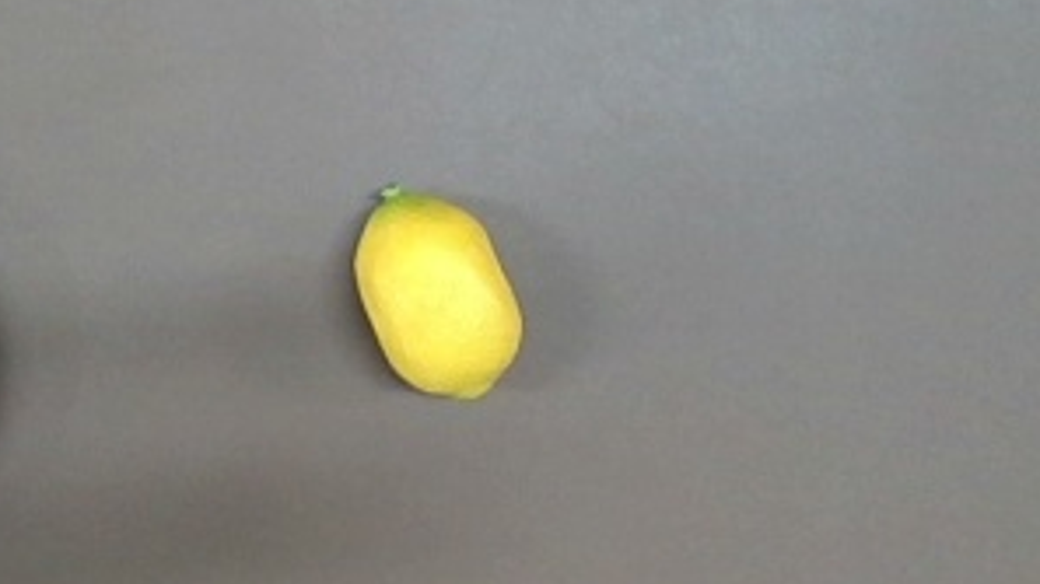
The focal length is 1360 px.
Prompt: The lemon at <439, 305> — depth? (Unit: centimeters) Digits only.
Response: 52.8

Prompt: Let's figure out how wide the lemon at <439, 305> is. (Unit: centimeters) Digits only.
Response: 5.7

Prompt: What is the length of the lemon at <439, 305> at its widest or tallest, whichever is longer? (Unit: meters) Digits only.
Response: 0.093

